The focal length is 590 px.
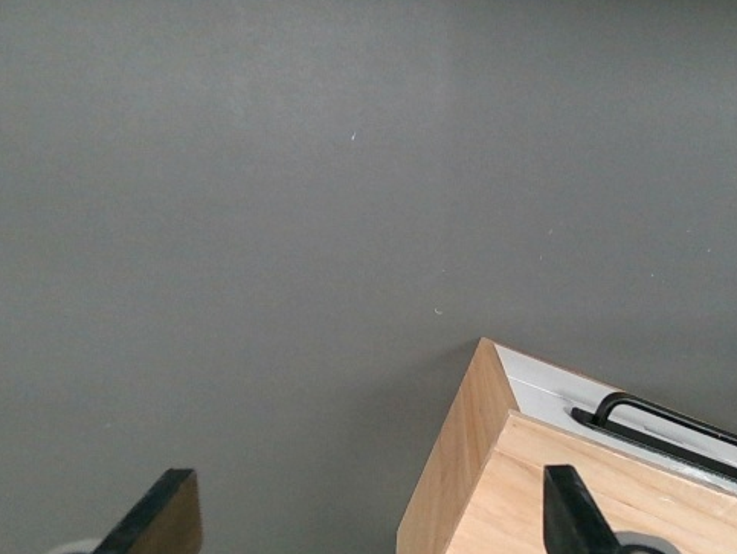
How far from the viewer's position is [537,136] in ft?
1.963

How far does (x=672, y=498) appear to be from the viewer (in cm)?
43.4

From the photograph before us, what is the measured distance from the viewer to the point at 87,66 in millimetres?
627

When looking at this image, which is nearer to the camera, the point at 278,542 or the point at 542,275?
the point at 542,275

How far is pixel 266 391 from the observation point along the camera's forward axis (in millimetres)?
674

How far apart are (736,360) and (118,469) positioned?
71.4 centimetres

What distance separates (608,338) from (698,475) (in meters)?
0.199

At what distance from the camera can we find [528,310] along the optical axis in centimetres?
63.1

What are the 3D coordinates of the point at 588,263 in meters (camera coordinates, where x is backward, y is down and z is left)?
(-0.616, -0.015, -0.235)

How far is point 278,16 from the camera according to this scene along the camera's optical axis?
60.1cm

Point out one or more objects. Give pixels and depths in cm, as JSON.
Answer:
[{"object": "cabinet", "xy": [528, 553], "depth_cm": 45.2}]

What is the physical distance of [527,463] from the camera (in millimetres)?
439

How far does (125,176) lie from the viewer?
644mm

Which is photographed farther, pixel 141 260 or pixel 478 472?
pixel 141 260

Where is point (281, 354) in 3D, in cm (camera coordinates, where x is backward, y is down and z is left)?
(-66.4, 8.7, 9.5)

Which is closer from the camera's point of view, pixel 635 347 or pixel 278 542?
pixel 635 347

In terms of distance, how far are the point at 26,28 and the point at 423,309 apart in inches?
19.64

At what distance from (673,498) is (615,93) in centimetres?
38.7
